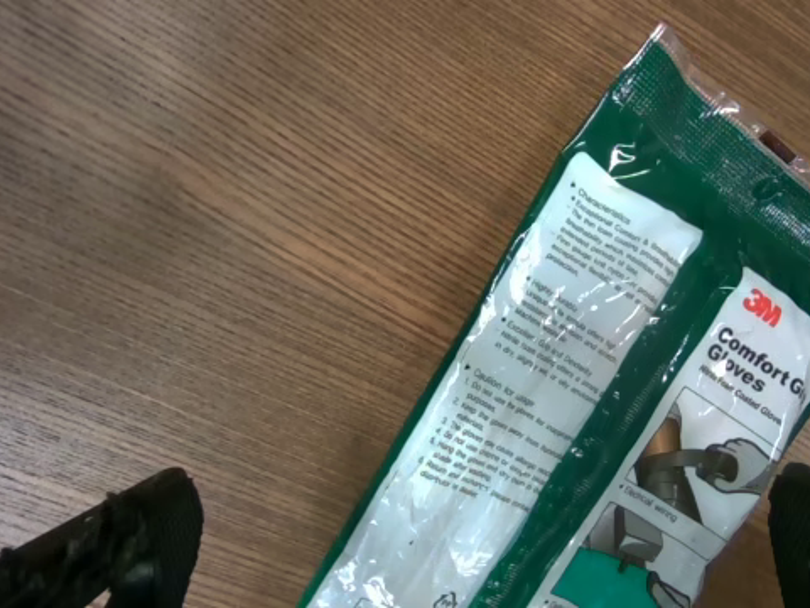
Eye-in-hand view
- I'm aiming for the packet: left or right from here?
- right
- Guess how far the packet is from the lens. No need to be exact.
- 19 cm
